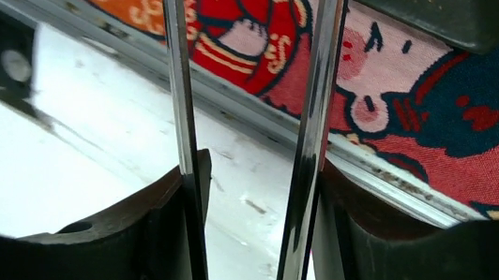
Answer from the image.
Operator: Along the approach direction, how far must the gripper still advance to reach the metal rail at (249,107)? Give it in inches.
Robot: 3.2
